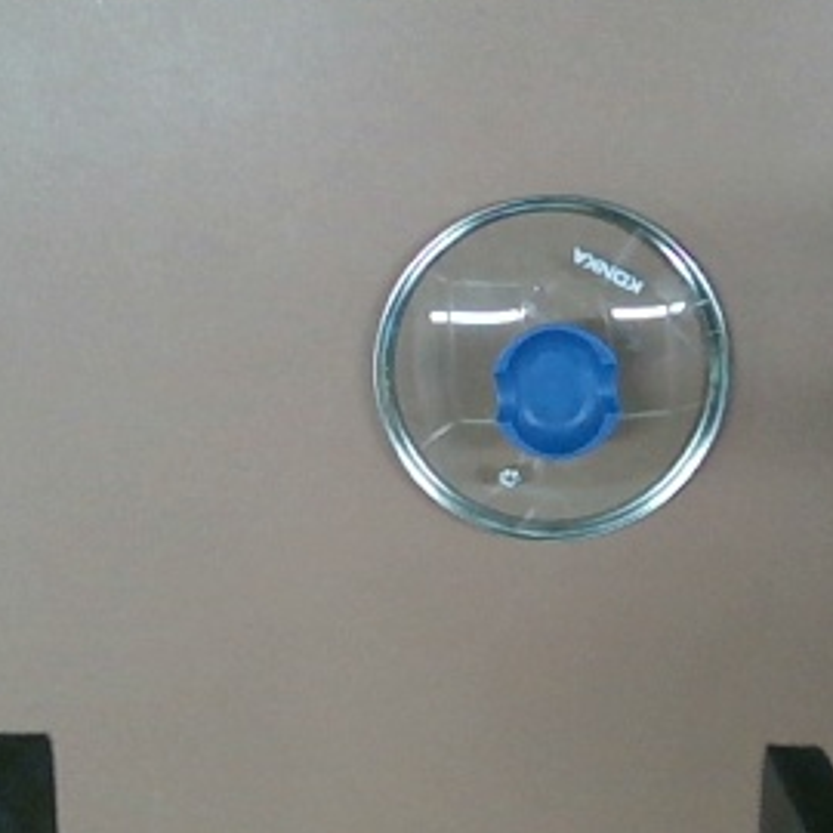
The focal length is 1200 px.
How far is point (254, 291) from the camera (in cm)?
58.4
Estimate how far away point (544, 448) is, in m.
0.534
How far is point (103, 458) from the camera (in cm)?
60.1
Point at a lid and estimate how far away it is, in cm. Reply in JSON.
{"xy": [553, 334], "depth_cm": 52.8}
